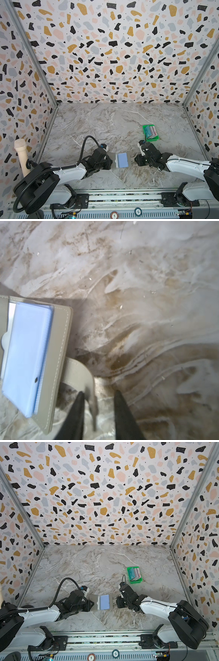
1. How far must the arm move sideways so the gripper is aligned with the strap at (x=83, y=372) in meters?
Should be 0.012 m to the left.
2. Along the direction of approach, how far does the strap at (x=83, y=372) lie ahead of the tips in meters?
Close to 0.016 m.
